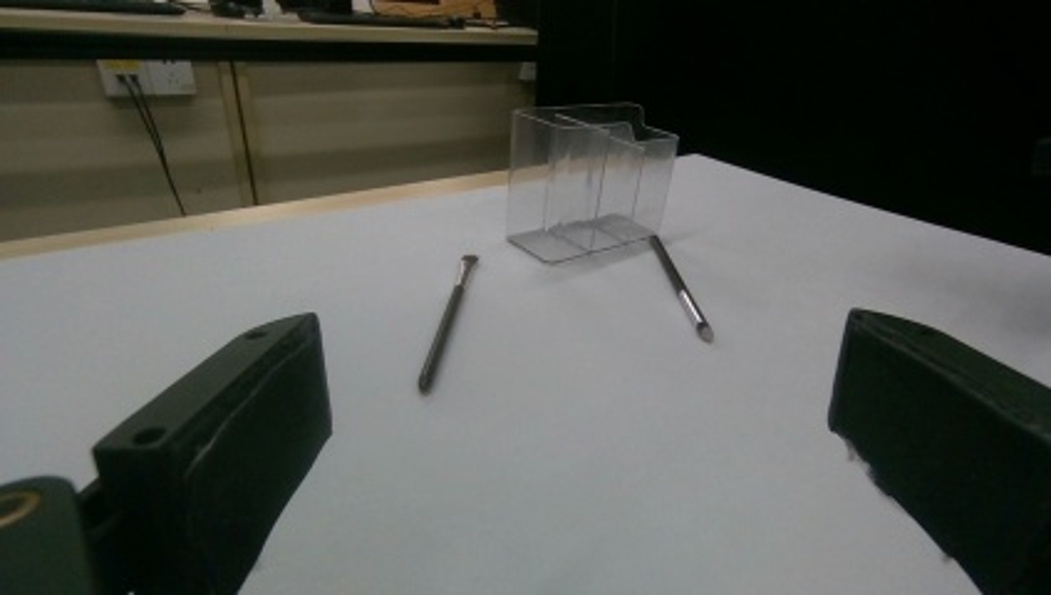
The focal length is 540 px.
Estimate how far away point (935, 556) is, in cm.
20.2
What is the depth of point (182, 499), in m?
0.056
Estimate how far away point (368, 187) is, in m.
1.611
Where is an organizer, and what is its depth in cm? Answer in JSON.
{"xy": [593, 162], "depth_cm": 37.4}
